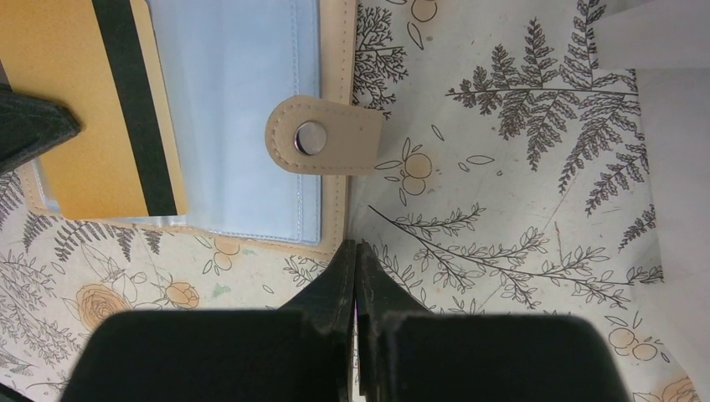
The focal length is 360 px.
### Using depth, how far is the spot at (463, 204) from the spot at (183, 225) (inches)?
4.9 in

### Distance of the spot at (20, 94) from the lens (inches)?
5.3 in

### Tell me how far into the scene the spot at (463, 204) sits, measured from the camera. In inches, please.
5.4 in

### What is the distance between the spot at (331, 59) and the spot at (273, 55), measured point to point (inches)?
0.8 in

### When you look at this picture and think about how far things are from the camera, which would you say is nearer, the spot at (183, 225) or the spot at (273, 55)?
The spot at (273, 55)

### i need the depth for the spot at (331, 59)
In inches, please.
4.9 in

